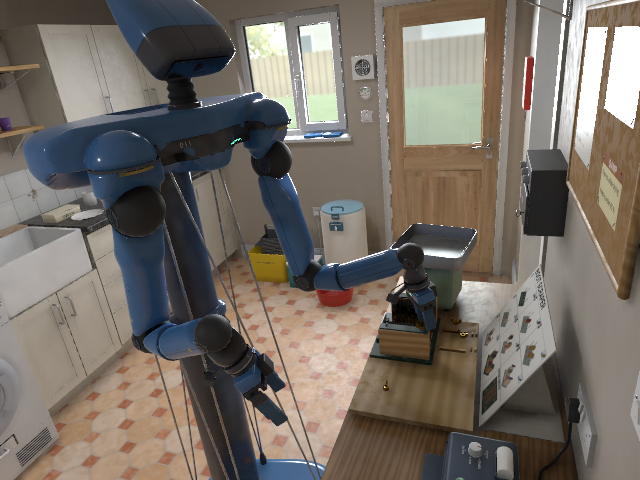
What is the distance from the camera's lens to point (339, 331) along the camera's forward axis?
3086 mm

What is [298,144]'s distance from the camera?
12.178ft

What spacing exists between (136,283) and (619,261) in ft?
3.048

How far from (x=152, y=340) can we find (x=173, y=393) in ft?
5.930

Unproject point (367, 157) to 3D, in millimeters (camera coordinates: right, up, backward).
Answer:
(373, 647, -3561)

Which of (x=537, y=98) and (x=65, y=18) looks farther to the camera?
(x=65, y=18)

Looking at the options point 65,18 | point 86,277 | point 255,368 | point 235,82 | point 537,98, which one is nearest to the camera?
point 255,368

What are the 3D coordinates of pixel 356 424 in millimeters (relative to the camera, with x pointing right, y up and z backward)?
(96, -486, -1196)

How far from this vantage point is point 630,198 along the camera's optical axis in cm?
67.8

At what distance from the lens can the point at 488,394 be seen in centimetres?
119.2

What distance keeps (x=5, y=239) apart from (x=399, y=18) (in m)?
2.857

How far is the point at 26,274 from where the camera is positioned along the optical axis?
2.351 metres

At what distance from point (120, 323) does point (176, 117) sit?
2.370m

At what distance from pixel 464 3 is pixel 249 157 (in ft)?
6.565

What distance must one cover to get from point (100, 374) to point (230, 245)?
1.638 meters

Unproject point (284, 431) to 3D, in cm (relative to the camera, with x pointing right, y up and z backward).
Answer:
(-18.2, -98.0, -232.1)

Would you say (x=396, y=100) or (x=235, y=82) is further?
(x=235, y=82)

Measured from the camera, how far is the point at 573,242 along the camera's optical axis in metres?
1.175

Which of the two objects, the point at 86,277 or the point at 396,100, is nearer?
the point at 86,277

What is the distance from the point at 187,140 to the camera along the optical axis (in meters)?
1.002

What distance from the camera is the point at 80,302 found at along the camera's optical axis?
2674 mm

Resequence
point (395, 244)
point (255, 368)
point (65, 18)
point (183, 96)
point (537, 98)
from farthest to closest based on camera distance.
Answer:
point (65, 18)
point (537, 98)
point (395, 244)
point (183, 96)
point (255, 368)

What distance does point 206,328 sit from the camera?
87.9 centimetres
